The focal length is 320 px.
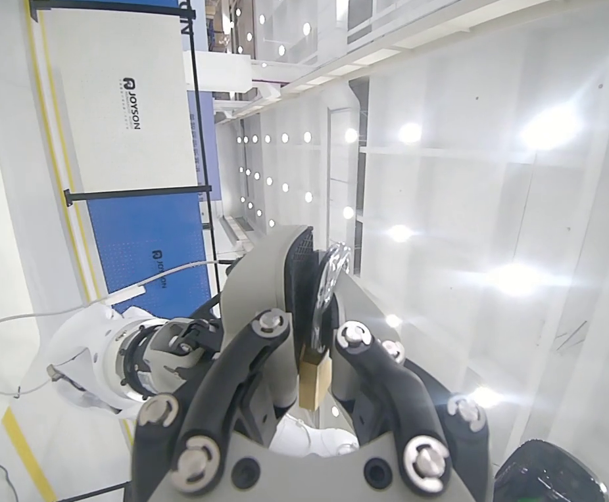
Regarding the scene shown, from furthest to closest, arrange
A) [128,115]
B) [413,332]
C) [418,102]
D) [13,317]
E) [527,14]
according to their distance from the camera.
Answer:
[413,332] → [418,102] → [527,14] → [128,115] → [13,317]

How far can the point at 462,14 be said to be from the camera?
4.19 meters

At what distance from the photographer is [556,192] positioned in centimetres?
414.8

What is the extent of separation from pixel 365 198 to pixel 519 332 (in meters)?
4.40

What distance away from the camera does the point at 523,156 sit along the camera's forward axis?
14.734ft

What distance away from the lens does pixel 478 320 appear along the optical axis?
5.51 metres

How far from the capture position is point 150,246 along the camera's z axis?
298.7cm

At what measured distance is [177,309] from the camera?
3.22 metres

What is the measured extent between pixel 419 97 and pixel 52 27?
570.7cm

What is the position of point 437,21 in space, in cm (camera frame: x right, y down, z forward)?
(200.1, -348.9, 458.0)

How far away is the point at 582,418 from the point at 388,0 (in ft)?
25.72

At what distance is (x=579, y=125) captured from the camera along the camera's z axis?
377.6 cm

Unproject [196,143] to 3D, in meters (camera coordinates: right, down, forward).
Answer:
(-1.018, -1.012, 2.997)

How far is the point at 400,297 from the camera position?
23.408 feet

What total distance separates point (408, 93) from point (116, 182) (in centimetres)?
568.6

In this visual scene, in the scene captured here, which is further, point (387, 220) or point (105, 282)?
point (387, 220)

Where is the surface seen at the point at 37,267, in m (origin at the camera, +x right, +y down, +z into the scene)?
(-1.840, 0.110, 2.154)

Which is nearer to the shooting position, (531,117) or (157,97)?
(157,97)

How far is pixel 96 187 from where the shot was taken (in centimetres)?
278.5

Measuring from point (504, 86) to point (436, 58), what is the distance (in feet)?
5.02

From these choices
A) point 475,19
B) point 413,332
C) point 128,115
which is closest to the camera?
point 128,115

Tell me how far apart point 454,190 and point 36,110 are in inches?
227.44

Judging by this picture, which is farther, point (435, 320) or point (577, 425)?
point (435, 320)
